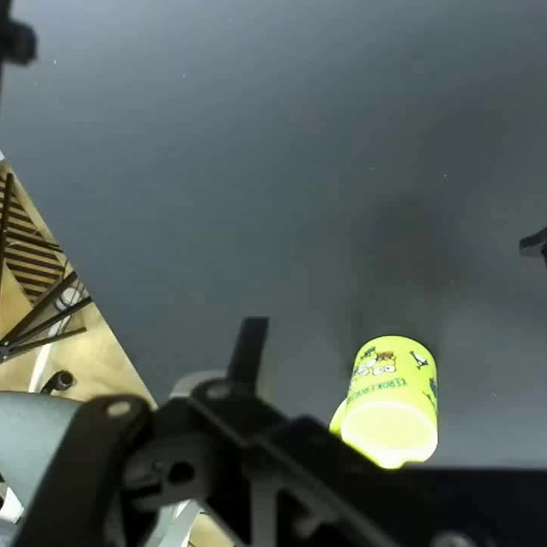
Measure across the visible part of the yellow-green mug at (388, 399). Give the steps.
Physical size: about 8.7 cm
Edges: (350, 385), (436, 418)
Apparent size = sqrt((436 - 350)^2 + (418 - 385)^2) = 92 px
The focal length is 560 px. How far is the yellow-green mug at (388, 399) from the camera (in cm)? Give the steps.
Depth = focal length * physical size / apparent size = 560 * 8.7 / 92 = 53.0 cm
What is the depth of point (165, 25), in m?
0.45
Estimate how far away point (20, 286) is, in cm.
148.4
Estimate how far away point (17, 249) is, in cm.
149.4
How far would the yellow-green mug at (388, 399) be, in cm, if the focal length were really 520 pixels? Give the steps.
Depth = focal length * physical size / apparent size = 520 * 8.7 / 92 = 49.2 cm
